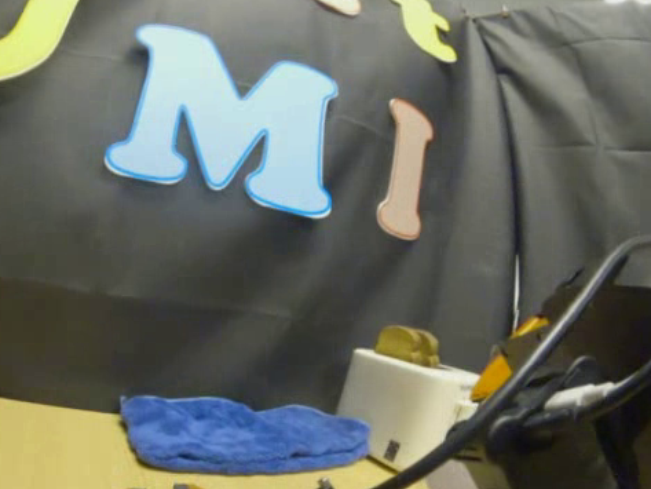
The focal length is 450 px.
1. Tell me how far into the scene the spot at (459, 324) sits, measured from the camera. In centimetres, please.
The spot at (459, 324) sits about 103.7 centimetres away.
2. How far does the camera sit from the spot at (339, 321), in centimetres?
The camera is 81.7 centimetres from the spot at (339, 321).
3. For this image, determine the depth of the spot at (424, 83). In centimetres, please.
The spot at (424, 83) sits about 109.8 centimetres away.
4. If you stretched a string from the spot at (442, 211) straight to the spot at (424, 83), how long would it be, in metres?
The distance is about 0.386 metres.
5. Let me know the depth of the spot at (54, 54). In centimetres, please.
I'd estimate 54.9 centimetres.
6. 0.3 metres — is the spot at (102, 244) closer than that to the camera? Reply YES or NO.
NO.
